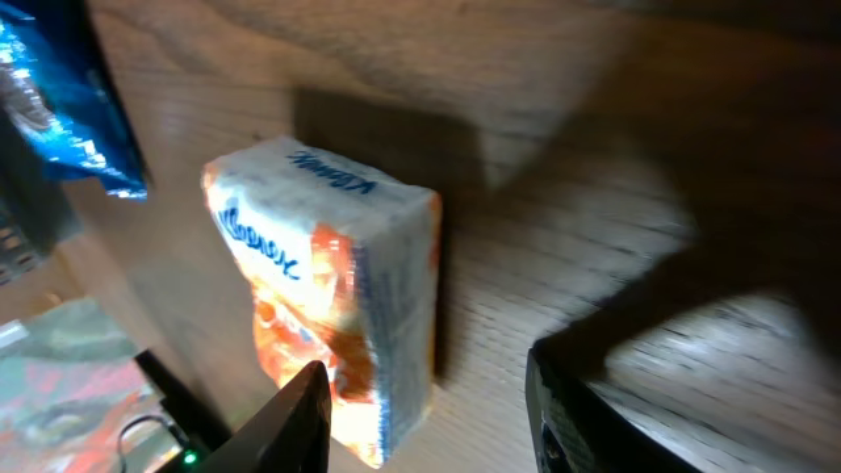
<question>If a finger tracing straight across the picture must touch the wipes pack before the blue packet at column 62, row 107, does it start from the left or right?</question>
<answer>Right</answer>
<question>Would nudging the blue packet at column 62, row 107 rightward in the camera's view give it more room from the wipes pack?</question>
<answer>No</answer>
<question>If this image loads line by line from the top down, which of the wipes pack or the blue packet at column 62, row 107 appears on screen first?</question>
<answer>The blue packet</answer>
